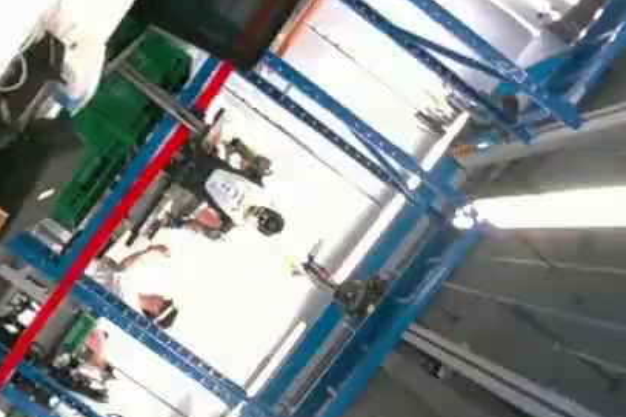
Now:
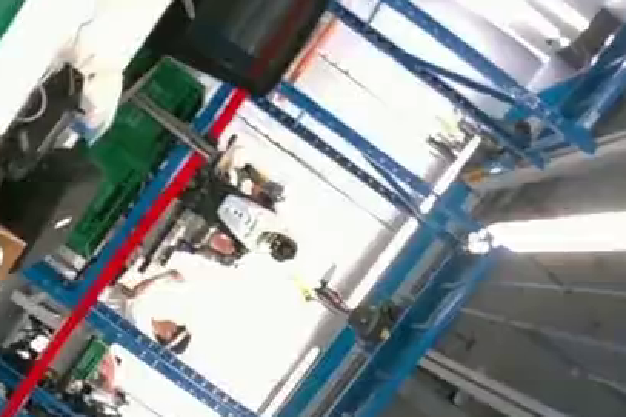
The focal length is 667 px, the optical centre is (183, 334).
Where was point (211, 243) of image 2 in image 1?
[199, 218]
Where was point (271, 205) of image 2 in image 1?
[258, 179]
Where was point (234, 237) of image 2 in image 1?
[221, 211]
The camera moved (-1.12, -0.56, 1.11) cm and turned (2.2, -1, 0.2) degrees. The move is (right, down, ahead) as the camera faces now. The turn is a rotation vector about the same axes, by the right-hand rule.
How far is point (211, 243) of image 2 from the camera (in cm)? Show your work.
Same point in image 1: (199, 218)
Lens distortion: small
Corrected for the turn = (199, 218) rotated by (-2.2, 1, -0.2) degrees = (210, 244)
Disparity in x = 210 - 211 = -1 px, too small to triangulate
Estimated depth ≈ 434.9 cm
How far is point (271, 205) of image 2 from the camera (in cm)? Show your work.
Same point in image 1: (258, 179)
Lens distortion: small
Corrected for the turn = (258, 179) rotated by (-2.2, 1, -0.2) degrees = (269, 205)
Disparity in x = 269 - 271 = -2 px, too small to triangulate
Estimated depth ≈ 425.1 cm
